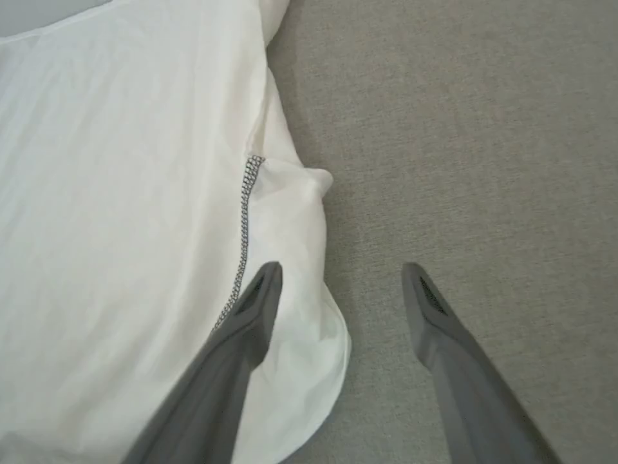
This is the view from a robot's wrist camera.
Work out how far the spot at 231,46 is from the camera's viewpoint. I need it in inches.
8.6 in
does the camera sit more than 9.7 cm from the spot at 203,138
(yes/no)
yes
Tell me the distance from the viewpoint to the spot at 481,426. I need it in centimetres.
5.8 cm
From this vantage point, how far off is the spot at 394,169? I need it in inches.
7.3 in
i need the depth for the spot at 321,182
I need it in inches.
6.7 in
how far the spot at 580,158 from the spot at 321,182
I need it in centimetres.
14.7 cm
